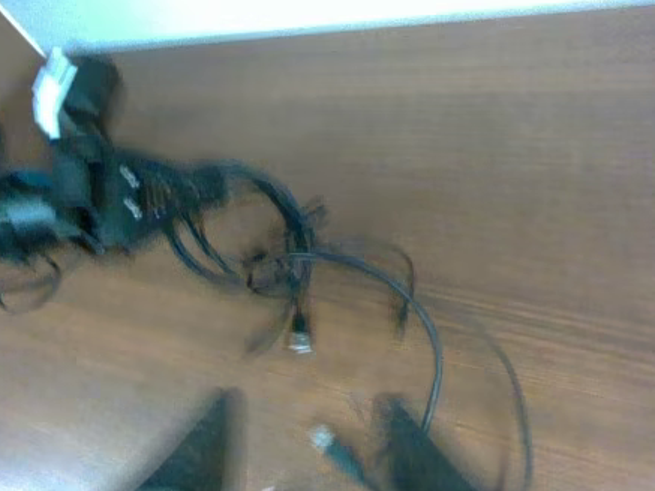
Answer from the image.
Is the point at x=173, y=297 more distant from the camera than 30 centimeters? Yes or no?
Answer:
yes
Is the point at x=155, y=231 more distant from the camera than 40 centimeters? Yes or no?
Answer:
no
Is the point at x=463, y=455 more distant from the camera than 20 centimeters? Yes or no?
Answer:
yes
